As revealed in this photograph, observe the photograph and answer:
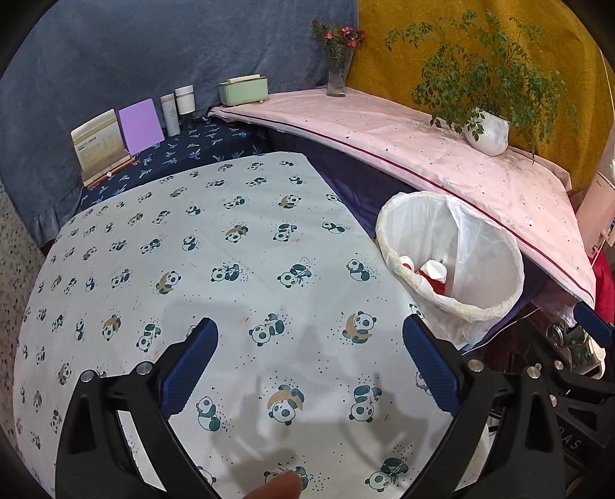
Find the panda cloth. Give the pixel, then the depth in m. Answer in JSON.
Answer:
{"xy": [215, 250], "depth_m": 0.295}

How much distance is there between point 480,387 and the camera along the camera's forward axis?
0.051m

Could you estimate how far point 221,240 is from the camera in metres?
0.309

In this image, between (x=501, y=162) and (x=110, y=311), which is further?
(x=501, y=162)

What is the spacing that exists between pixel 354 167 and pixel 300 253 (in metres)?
0.470

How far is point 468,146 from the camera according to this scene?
57.8cm

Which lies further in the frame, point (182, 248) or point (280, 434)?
point (182, 248)

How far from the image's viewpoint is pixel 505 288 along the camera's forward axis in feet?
0.896

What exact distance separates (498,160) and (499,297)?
52.9 centimetres

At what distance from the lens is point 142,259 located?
0.282 m

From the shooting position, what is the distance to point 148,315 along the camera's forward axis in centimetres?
22.2

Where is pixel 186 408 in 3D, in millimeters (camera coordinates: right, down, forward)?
(-110, 145, 157)

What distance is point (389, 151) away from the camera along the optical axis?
43.8cm

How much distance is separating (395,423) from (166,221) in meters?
0.415

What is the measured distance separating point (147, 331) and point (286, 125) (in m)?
0.595

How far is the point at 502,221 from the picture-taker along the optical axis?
0.308 m

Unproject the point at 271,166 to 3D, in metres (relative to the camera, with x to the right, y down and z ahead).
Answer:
(-0.076, -0.172, 0.465)

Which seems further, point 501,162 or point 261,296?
point 501,162
